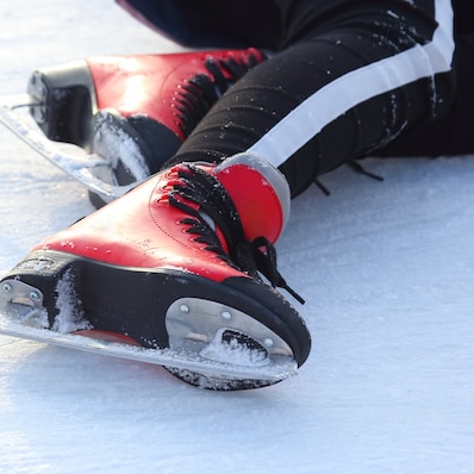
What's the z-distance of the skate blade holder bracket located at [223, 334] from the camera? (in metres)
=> 1.38
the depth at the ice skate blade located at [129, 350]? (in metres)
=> 1.41
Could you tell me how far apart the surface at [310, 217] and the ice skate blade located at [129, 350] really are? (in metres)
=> 0.43
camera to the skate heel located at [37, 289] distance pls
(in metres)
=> 1.43
